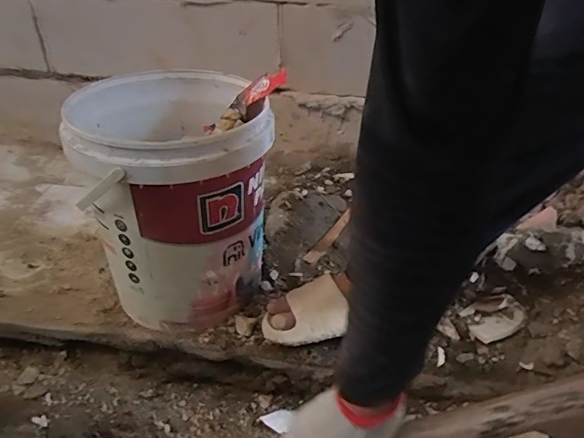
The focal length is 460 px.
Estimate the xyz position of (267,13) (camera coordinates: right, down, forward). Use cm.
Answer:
(-5.0, -43.1, 97.3)

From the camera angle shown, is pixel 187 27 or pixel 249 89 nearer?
pixel 249 89

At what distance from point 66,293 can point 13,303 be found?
0.289 feet

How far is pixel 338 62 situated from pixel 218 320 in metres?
0.622

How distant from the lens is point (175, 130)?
830 millimetres

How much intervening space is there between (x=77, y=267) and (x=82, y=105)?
1.135ft

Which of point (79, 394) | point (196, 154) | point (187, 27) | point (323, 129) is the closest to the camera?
point (196, 154)

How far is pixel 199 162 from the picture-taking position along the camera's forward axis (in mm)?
593

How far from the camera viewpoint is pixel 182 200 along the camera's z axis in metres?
0.631

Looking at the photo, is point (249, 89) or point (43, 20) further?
point (43, 20)

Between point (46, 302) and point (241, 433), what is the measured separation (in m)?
0.423

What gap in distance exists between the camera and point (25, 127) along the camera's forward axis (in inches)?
45.48

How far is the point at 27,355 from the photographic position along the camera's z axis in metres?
0.838

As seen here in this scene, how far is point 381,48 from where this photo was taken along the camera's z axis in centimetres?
29.2

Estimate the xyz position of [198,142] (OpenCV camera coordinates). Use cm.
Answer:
(-11.8, -9.6, 58.4)

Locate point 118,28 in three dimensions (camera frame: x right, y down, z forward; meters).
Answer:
(-0.450, -0.495, 1.207)

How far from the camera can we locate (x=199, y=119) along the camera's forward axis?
845 millimetres

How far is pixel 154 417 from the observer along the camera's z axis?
0.797 metres

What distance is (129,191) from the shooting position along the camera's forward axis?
1.984 feet

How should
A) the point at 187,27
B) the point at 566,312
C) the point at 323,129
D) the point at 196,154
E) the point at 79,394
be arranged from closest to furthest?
1. the point at 196,154
2. the point at 566,312
3. the point at 79,394
4. the point at 187,27
5. the point at 323,129

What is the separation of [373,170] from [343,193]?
2.631 ft

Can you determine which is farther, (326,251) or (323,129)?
(323,129)

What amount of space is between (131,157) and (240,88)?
326mm
